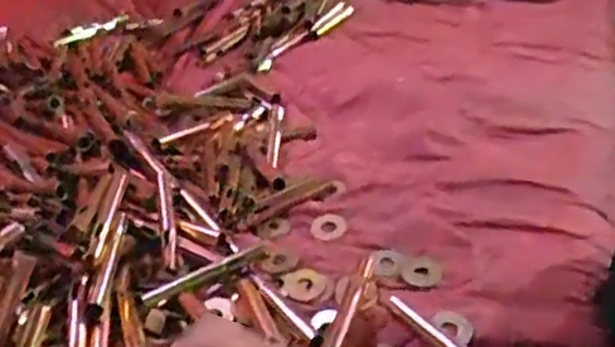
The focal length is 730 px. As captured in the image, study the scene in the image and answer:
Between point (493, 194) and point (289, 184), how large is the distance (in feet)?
0.469

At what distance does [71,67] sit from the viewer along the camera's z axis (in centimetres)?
68.6

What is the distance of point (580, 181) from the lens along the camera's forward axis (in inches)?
20.75

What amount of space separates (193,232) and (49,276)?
0.096m

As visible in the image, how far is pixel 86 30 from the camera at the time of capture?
2.483 ft

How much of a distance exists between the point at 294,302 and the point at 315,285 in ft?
0.063

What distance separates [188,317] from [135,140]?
0.185 m

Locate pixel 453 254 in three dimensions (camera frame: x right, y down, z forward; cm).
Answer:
(9.2, 5.1, 46.6)

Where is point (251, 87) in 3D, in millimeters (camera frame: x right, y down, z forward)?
(-51, -78, 660)

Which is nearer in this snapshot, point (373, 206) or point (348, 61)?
point (373, 206)

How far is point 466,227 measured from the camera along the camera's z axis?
19.07 inches

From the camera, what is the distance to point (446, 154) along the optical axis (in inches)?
21.94

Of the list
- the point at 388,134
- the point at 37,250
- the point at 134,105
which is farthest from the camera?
the point at 134,105

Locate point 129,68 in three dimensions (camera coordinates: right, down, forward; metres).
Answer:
(-0.182, -0.107, 0.734)

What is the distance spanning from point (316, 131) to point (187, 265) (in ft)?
0.618

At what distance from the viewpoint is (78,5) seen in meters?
0.798

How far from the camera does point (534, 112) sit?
602mm

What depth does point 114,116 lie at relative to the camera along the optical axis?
0.610 meters

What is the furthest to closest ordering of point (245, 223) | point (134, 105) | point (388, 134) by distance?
point (134, 105) > point (388, 134) > point (245, 223)

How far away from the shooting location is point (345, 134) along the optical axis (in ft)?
1.916

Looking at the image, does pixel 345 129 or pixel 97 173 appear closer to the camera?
pixel 97 173

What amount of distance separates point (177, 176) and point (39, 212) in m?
0.127

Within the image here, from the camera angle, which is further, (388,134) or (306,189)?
(388,134)
